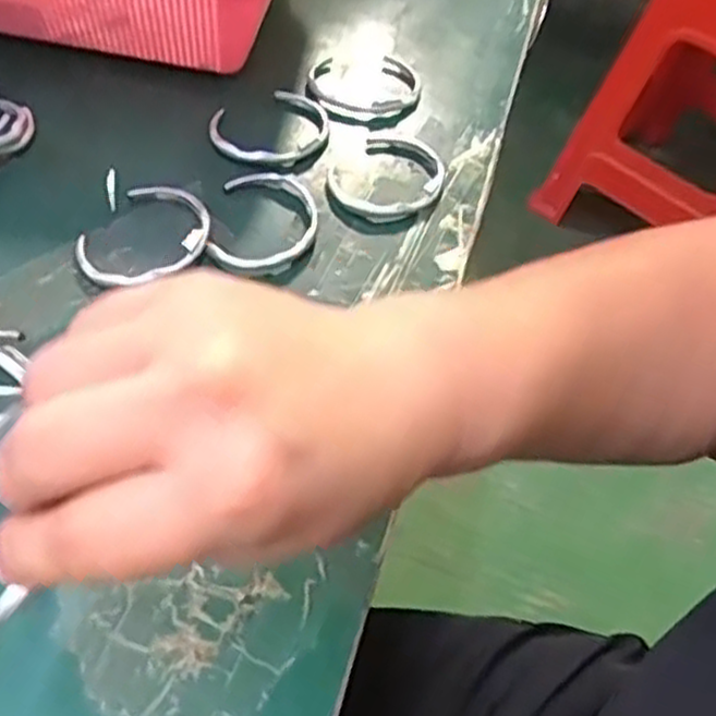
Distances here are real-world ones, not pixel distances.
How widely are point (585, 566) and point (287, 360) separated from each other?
38.50 inches

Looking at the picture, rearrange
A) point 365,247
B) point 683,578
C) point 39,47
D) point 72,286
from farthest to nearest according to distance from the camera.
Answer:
1. point 683,578
2. point 39,47
3. point 365,247
4. point 72,286

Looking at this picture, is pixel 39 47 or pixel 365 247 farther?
pixel 39 47

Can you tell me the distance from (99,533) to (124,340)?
0.147 ft

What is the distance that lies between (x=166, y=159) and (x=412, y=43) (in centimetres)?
18.7

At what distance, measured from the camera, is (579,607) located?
1109mm

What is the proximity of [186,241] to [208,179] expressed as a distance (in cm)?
5.1

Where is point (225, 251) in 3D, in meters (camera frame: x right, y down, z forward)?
(-0.064, -0.051, 0.394)

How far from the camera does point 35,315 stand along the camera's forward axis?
1.183 ft

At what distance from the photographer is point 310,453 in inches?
7.40

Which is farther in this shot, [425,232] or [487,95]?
[487,95]

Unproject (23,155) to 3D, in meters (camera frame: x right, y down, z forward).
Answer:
(-0.174, -0.105, 0.420)

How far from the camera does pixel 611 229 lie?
1.520m

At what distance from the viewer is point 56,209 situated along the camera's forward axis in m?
0.401

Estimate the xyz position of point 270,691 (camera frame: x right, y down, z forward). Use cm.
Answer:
(-2.9, 11.1, 28.1)

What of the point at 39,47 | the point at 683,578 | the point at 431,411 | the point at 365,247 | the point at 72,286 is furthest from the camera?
the point at 683,578

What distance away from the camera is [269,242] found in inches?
15.91

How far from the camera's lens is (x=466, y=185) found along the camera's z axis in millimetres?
449

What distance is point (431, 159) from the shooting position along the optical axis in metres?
0.453

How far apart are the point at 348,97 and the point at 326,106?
0.65 inches

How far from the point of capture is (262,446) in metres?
0.180

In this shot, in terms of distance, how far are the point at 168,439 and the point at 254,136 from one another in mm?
296

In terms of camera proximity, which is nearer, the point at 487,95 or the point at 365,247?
the point at 365,247
